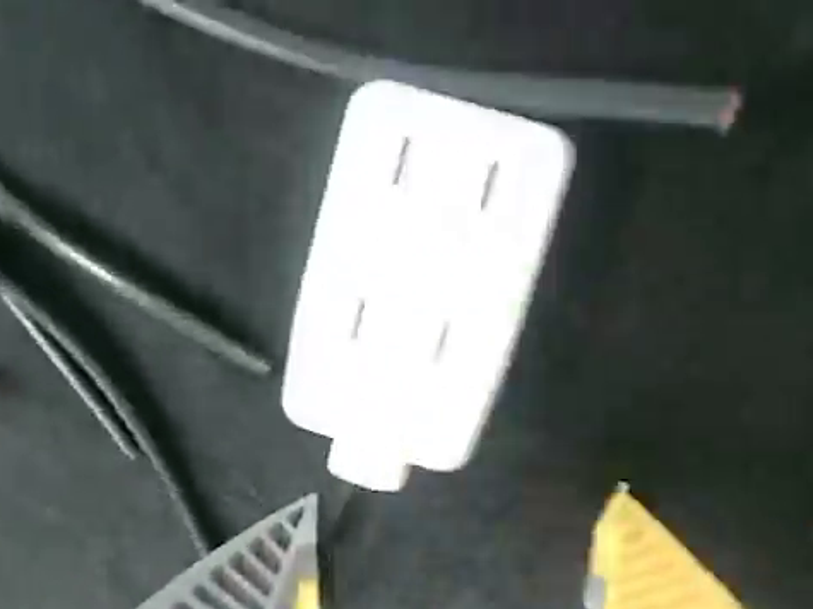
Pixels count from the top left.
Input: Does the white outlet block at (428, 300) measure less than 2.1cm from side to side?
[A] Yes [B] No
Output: B
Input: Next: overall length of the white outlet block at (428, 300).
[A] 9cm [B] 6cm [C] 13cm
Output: B
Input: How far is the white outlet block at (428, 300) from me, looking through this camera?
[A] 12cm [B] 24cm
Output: A
